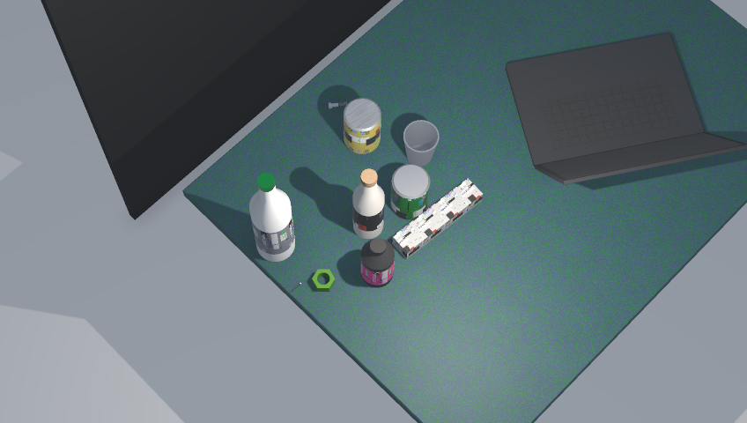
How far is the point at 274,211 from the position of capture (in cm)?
235.2

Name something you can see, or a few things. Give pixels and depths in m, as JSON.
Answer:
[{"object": "bottle", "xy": [272, 220], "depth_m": 2.367}, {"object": "can", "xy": [410, 191], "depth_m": 2.487}]

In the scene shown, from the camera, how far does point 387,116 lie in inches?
105.20

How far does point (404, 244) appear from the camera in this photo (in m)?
2.52

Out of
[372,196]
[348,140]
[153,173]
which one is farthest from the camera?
[153,173]

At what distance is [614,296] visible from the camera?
252.5 centimetres

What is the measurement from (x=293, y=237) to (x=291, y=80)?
93.9cm

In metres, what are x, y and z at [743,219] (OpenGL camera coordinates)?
(0.922, -0.021, -3.258)

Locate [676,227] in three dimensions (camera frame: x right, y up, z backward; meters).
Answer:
(0.600, -0.032, -2.583)

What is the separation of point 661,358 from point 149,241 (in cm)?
127.5

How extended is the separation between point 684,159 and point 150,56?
3.644 feet

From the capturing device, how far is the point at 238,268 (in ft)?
10.48

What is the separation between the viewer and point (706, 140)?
2550mm

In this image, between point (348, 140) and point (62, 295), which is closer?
point (348, 140)

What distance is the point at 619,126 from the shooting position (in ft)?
8.71

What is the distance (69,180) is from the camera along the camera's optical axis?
328.0 centimetres

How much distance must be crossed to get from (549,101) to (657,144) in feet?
0.78

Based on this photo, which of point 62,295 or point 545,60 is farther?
point 62,295
